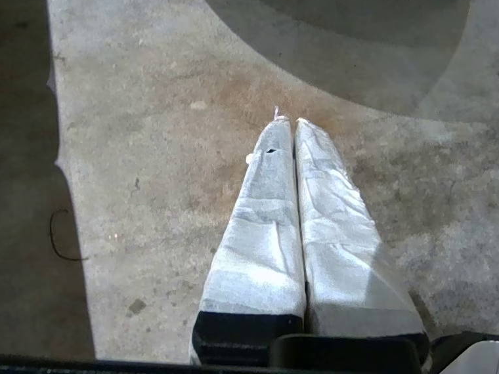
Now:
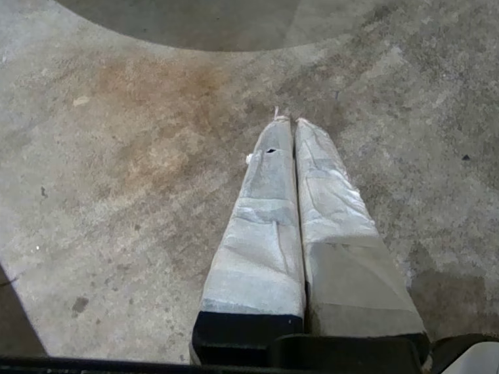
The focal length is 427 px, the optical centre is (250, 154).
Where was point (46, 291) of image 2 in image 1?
[110, 281]
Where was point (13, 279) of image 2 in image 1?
[85, 258]
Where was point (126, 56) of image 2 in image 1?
[253, 75]
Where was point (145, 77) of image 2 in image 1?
[265, 102]
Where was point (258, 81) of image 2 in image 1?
[376, 143]
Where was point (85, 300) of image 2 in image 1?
[143, 304]
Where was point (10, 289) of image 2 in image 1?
[79, 266]
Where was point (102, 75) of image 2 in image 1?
[225, 87]
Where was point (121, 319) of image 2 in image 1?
[170, 336]
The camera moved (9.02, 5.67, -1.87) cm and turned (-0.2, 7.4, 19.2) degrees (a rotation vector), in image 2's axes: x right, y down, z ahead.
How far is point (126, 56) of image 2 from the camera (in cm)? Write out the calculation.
Match in image 1: (253, 75)
Lens distortion: small
Corrected for the turn = (253, 75) rotated by (0.2, -7.4, -19.2) degrees = (172, 85)
Shift in x = 172 − 126 = 46 px
Pixels from centre = 172 − 250 = -78 px
Depth = (focal length × move right − pixels from centre × move ahead) / shift = (427 × 9.02 − (-78) × (-1.87)) / 46 = (3851.54 − 145.86) / 46 = 3705.68 / 46 = 80.6 cm
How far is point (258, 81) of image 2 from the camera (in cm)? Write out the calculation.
Match in image 1: (376, 143)
Lens distortion: small
Corrected for the turn = (376, 143) rotated by (0.2, -7.4, -19.2) degrees = (308, 111)
Shift in x = 308 − 258 = 50 px
Pixels from centre = 308 − 250 = 58 px
Depth = (focal length × move right − pixels from centre × move ahead) / shift = (427 × 9.02 − 58 × (-1.87)) / 50 = (3851.54 − (-108.46)) / 50 = 3960 / 50 = 79.2 cm
